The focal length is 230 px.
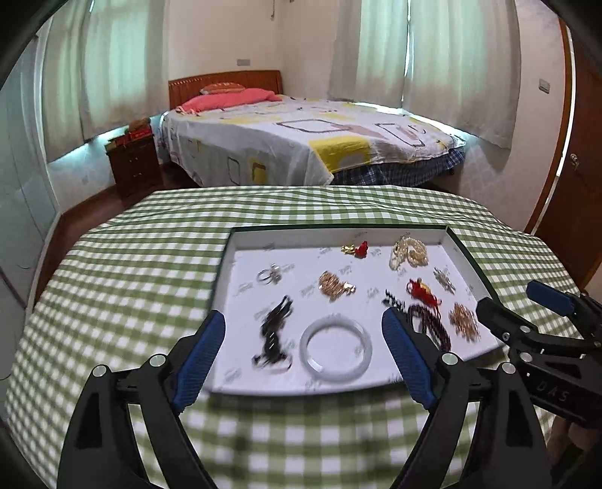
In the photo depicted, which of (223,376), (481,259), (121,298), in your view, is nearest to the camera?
(223,376)

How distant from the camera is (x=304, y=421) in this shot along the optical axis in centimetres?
15.4

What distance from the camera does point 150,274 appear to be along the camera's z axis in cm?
27.2

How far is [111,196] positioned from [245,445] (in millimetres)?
2410

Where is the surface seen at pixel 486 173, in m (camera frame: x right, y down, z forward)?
(1.315, -0.561, 1.210)

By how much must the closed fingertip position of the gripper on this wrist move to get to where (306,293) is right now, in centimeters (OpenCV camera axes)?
(0.2, 1.3, 12.8)

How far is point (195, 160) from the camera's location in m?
1.13

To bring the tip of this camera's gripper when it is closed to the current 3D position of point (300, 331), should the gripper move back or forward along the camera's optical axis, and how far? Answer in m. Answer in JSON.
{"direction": "forward", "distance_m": 0.091}

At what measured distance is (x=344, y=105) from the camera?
60.36 inches

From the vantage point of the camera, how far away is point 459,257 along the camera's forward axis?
0.940 ft

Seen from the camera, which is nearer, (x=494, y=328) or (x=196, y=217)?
(x=494, y=328)

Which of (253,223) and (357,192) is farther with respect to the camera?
(357,192)

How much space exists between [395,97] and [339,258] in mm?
1786

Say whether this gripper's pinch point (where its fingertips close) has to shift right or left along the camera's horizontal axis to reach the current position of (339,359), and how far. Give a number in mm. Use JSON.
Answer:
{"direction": "right", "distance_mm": 33}

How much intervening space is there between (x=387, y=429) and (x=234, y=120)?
1.09m

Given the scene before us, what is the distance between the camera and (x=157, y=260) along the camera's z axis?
293mm

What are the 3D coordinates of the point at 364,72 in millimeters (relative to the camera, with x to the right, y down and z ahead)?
(492, -1481, 1436)

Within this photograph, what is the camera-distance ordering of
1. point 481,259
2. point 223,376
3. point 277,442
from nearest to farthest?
point 277,442, point 223,376, point 481,259

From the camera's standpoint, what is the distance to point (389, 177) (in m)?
0.77

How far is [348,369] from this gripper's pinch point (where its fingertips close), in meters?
0.10

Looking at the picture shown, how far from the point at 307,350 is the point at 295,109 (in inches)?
52.65

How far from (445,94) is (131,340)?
6.177 ft

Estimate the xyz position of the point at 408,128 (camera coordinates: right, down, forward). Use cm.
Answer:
(56.7, -67.2, 103.3)

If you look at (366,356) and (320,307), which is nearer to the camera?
(366,356)

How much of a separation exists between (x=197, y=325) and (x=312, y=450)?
0.17 metres

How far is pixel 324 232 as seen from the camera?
0.31 m

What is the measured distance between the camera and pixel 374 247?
1.061 ft
